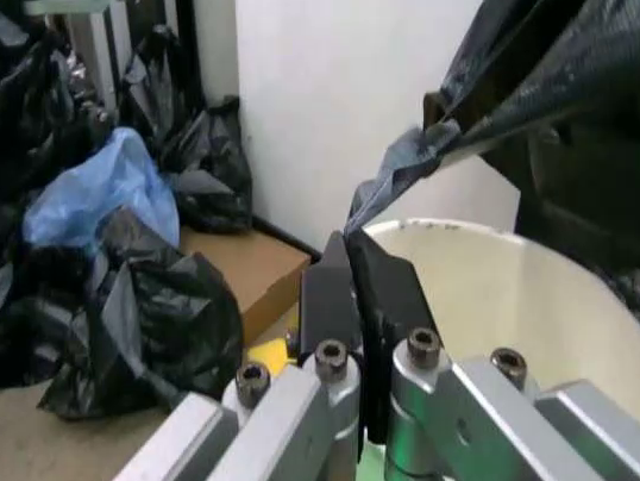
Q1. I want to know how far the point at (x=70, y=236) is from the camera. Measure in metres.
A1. around 0.689 metres

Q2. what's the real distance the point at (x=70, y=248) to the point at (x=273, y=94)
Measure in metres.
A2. around 0.450 metres

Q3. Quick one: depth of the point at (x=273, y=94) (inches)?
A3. around 32.0 inches

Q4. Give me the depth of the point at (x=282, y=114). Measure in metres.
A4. around 0.806 metres

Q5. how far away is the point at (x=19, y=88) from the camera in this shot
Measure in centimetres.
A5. around 62.4 centimetres

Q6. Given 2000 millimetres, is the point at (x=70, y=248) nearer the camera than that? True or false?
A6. true

